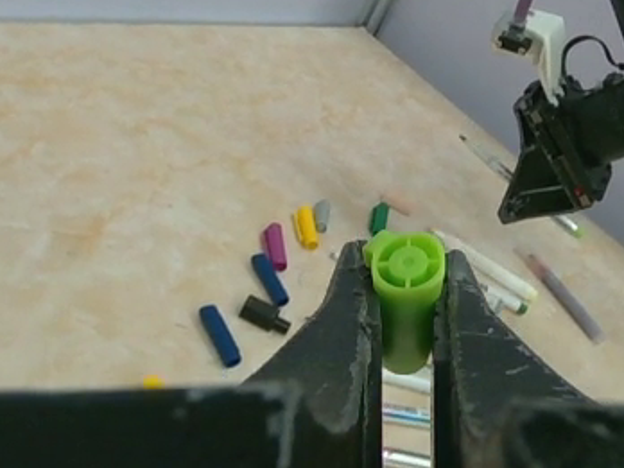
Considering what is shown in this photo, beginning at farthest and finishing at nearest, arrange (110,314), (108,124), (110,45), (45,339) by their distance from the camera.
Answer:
(110,45), (108,124), (110,314), (45,339)

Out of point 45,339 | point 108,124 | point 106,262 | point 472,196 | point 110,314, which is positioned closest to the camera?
point 45,339

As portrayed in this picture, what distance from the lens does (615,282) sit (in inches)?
27.40

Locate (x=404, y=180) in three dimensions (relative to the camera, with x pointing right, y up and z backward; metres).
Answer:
(0.091, 0.053, -0.684)

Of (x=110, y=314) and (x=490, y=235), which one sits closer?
(x=110, y=314)

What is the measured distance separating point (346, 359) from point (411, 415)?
24mm

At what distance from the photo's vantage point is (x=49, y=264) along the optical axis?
1.469ft

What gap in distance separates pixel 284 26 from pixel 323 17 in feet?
0.372

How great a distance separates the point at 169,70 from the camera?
66.8 cm

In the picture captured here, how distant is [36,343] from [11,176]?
139 mm

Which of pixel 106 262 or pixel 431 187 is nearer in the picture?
pixel 106 262

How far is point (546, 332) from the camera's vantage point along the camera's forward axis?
587 millimetres

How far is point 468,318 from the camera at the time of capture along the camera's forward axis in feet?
0.332

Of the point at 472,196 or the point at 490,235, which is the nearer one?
the point at 490,235

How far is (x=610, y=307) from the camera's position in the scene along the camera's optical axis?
65.6 centimetres

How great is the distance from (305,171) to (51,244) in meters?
0.239

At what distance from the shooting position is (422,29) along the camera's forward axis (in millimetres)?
953

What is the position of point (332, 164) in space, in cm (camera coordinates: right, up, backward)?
(2.0, 6.6, -65.6)

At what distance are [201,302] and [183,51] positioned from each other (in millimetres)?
333

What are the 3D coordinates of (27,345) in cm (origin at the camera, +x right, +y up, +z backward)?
(-14.9, -5.8, -40.2)

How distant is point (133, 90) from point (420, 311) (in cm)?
55.8

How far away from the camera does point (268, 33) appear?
0.818 m

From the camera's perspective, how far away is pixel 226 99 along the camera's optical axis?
66.8 cm
